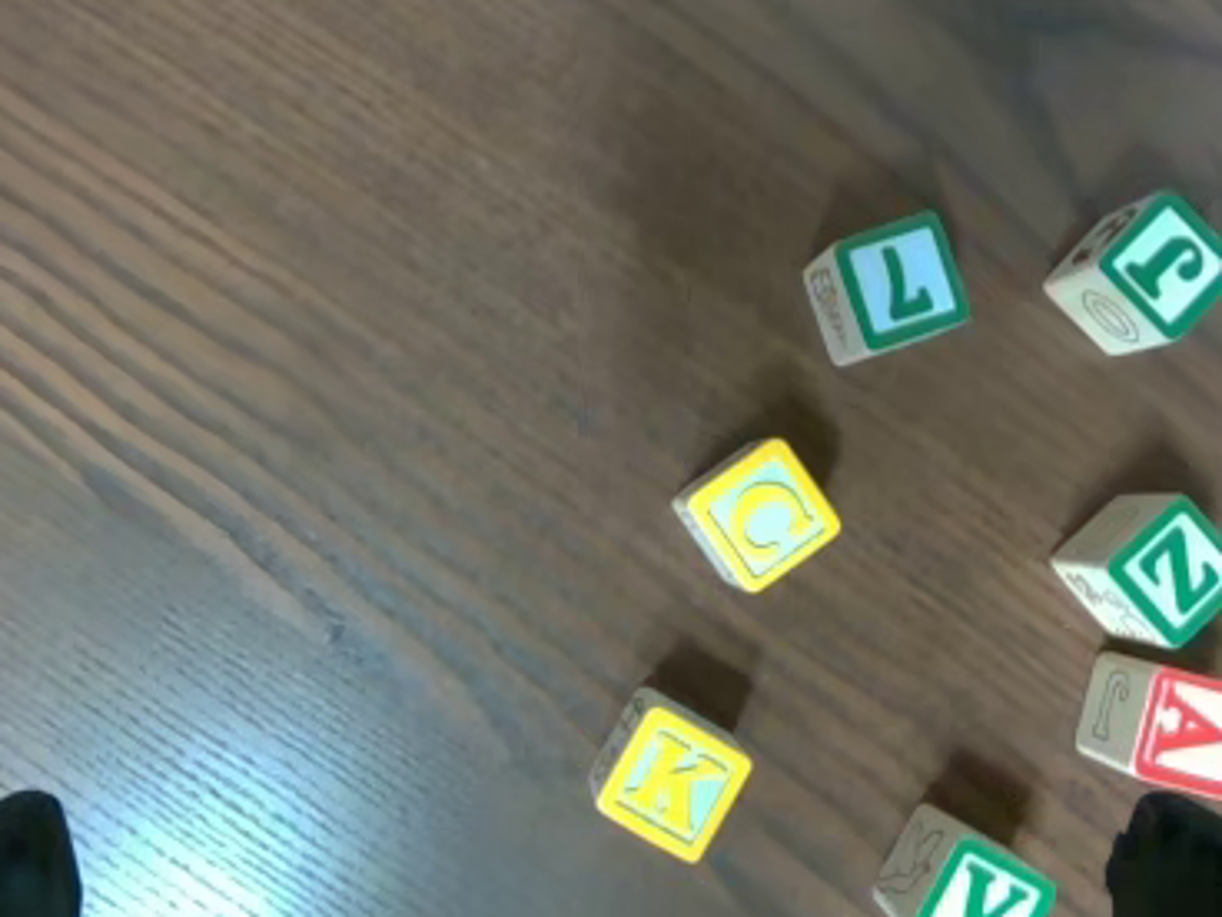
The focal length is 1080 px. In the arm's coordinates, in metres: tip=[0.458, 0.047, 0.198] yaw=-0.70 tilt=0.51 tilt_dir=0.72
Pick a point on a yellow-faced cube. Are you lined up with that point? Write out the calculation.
Yellow-faced cube: at (758, 513)
Spot straight below the gripper: (520, 635)
Error right in the picture ~ 0.059 m
Error up in the picture ~ 0.034 m
Picture right, in the arm's axes = (cos(yaw), sin(yaw)) = (cos(-0.70), sin(-0.70)) = (0.765, -0.644)
Picture up, in the arm's axes = (-sin(yaw), cos(yaw)) = (0.644, 0.765)
Move = error right * picture right + error up * picture up = 0.059 * (0.765, -0.644) + 0.034 * (0.644, 0.765) = (0.067, -0.012) m
Goal = tip + move = (0.458, 0.047) + (0.067, -0.012) = (0.525, 0.035) m
Length of the move = sqrt(0.067**2 + (-0.012)**2) = 0.068 m
Lined up (within 0.02 m)? 0.068 >= 0.02, so no
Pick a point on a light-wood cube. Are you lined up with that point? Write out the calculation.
Light-wood cube: at (884, 277)
Spot straight below the gripper: (520, 635)
Error right in the picture ~ 0.093 m
Error up in the picture ~ 0.095 m
Picture right, in the arm's axes = (cos(yaw), sin(yaw)) = (cos(-0.70), sin(-0.70)) = (0.765, -0.644)
Picture up, in the arm's axes = (-sin(yaw), cos(yaw)) = (0.644, 0.765)
Move = error right * picture right + error up * picture up = 0.093 * (0.765, -0.644) + 0.095 * (0.644, 0.765) = (0.132, 0.013) m
Goal = tip + move = (0.458, 0.047) + (0.132, 0.013) = (0.590, 0.060) m
Length of the move = sqrt(0.132**2 + 0.013**2) = 0.133 m
Lined up (within 0.02 m)? 0.133 >= 0.02, so no
